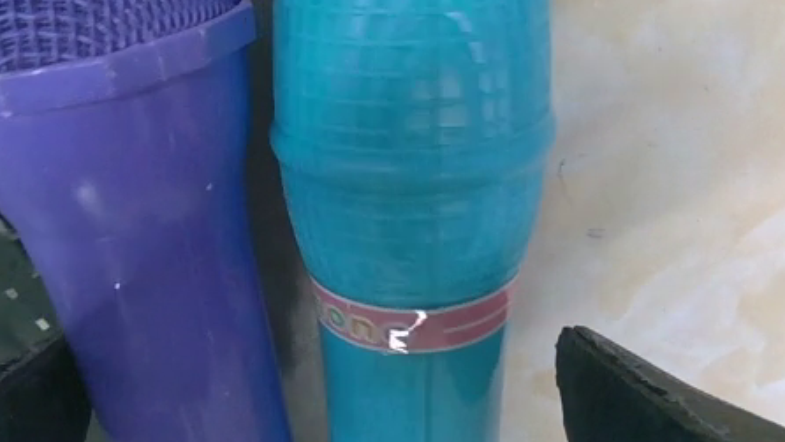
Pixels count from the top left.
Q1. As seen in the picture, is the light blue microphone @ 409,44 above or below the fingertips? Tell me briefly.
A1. In the picture, the light blue microphone @ 409,44 is above the fingertips.

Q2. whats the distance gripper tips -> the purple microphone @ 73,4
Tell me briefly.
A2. The straight-line distance between the gripper tips and the purple microphone @ 73,4 is 3.1 inches.

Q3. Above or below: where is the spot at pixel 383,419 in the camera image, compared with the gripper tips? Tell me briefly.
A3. The spot at pixel 383,419 appears below the gripper tips in the camera image.

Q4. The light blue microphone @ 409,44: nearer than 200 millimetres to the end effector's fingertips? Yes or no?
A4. yes

